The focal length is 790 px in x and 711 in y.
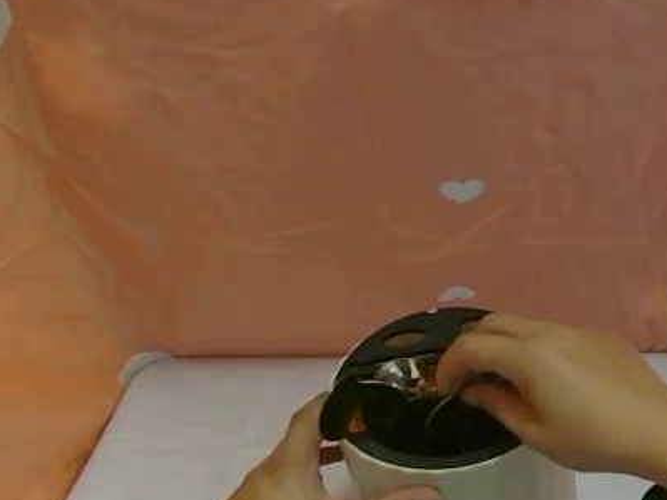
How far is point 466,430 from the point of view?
474mm

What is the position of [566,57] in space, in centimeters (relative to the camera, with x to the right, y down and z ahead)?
(14.2, -13.7, 49.3)

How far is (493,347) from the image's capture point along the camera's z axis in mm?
414

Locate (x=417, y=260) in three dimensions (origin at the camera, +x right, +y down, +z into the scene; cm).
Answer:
(6.7, 0.9, 67.3)

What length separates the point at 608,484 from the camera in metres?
0.625

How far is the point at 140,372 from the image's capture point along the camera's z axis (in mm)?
859

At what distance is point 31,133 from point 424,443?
36.0 centimetres

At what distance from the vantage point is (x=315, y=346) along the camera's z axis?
2.667ft

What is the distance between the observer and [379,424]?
49.6 centimetres

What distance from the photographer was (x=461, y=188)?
0.590m

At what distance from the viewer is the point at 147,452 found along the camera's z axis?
30.54 inches

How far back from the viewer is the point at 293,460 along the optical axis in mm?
490

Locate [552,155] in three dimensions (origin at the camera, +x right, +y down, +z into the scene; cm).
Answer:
(15.0, -7.7, 55.6)
